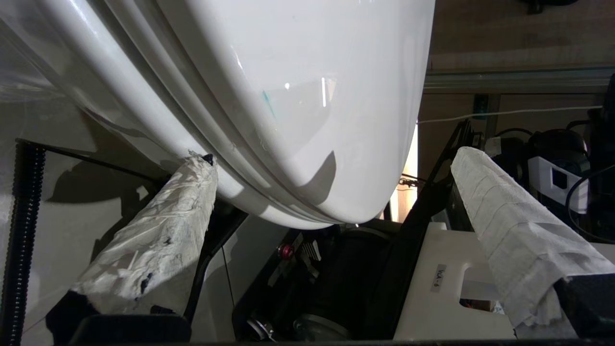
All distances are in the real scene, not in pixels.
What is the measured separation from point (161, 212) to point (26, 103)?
1.478ft

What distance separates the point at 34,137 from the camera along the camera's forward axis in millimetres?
413

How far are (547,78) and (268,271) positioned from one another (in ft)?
3.814

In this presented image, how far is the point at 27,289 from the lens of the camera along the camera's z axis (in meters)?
0.424

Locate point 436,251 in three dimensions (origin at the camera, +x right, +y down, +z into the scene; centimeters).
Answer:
(16.5, 9.3, 38.6)

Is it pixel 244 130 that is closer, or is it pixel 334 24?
pixel 244 130

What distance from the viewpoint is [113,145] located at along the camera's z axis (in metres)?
0.492

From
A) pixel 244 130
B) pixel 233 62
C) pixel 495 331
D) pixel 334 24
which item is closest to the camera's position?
pixel 233 62

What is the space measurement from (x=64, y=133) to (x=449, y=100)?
1.238 metres

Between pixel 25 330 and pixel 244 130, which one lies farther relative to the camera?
pixel 25 330

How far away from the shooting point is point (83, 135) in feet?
1.497

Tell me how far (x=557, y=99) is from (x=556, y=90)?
0.115 feet

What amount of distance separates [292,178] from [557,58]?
1296mm

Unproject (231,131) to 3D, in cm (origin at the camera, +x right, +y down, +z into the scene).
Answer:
(-2.8, -1.7, 12.2)

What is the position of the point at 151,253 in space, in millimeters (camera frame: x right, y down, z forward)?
(-41, 21, 83)

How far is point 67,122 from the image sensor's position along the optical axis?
1.442ft

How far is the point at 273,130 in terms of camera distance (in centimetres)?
12.0

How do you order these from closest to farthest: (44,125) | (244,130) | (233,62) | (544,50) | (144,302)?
(144,302) → (233,62) → (244,130) → (44,125) → (544,50)

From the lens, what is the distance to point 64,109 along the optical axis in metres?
0.434

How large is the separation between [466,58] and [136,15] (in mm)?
1302

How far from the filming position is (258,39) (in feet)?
0.344

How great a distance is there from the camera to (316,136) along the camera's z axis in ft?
0.478

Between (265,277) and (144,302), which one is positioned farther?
(265,277)
